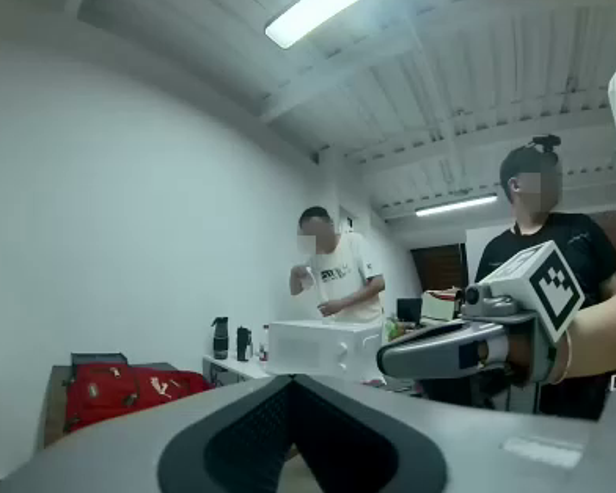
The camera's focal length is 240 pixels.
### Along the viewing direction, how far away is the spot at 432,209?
10.5 feet

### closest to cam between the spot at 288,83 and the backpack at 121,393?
the backpack at 121,393

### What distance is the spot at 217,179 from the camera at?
5.1 feet

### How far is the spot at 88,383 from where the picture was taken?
1.3 feet

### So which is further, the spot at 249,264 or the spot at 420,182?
the spot at 420,182

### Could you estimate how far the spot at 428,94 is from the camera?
6.1 feet

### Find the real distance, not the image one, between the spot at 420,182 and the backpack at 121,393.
12.9 feet

